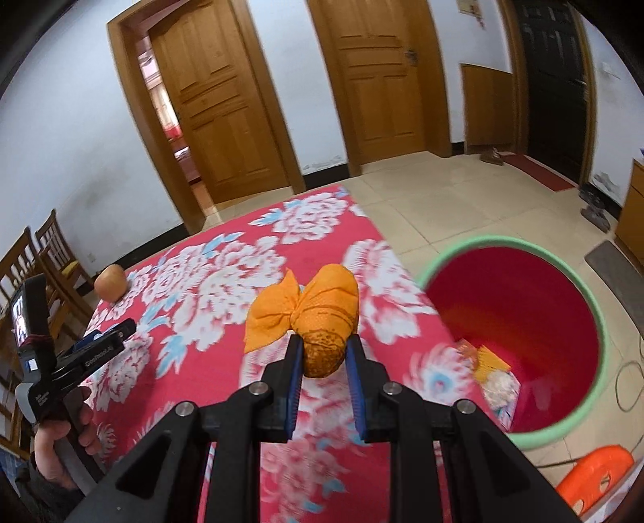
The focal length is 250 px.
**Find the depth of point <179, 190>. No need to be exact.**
about 60 in

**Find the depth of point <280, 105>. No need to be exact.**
about 52 in

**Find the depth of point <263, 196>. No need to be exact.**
about 75 in

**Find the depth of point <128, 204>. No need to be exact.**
about 56 in

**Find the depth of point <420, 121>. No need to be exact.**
about 70 in

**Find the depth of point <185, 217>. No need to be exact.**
about 65 in

